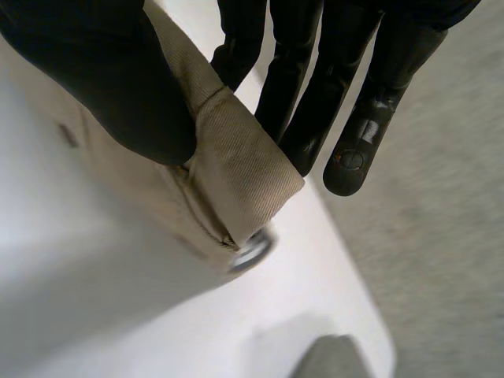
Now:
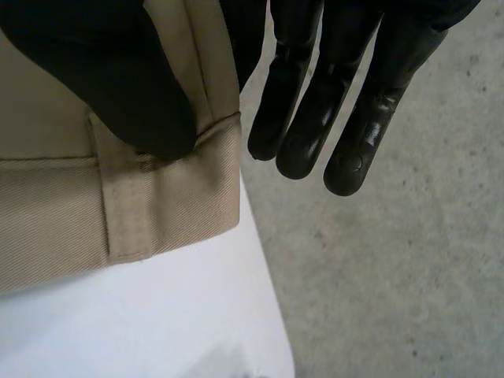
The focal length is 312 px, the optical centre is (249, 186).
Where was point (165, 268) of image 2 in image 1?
[264, 260]
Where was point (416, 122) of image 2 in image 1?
[455, 120]
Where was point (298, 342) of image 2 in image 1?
[393, 325]
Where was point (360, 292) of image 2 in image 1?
[439, 275]
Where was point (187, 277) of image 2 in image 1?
[279, 266]
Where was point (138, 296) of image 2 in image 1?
[250, 274]
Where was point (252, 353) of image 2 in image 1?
[341, 324]
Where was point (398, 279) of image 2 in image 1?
[472, 258]
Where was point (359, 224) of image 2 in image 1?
[424, 215]
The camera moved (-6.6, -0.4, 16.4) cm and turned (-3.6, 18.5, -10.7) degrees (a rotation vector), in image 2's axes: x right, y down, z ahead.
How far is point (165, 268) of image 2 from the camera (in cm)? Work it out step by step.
In image 1: (264, 260)
Lens distortion: small
Without the rotation = (264, 260) rotated by (3.6, -18.5, 10.7) degrees = (149, 234)
Shift in y = 234 - 268 = -34 px
Pixels from centre = 234 - 186 = 48 px
Depth = (focal length * move down - pixels from centre * move ahead) / shift = (312 * (-0.4) - 48 * 16.4) / (-34) = (-124.8 - 787.2) / (-34) = -912 / (-34) = 26.8 cm
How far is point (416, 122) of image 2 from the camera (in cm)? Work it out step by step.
In image 1: (455, 120)
Lens distortion: small
Without the rotation = (455, 120) rotated by (3.6, -18.5, 10.7) degrees = (343, 136)
Shift in x = 343 - 416 = -73 px
Pixels from centre = 343 - 249 = 94 px
Depth = (focal length * move right - pixels from centre * move ahead) / shift = (312 * (-6.6) - 94 * 16.4) / (-73) = (-2059.2 - 1541.6) / (-73) = -3600.8 / (-73) = 49.3 cm
